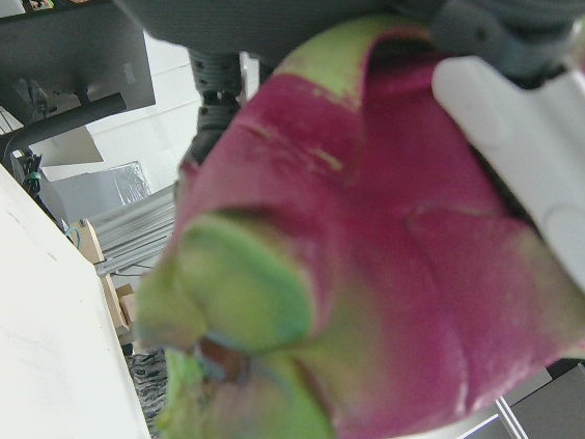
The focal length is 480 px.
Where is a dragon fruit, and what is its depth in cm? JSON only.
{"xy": [350, 287], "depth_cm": 8.4}
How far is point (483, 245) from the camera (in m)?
0.09
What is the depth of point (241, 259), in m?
0.08
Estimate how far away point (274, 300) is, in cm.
8.2
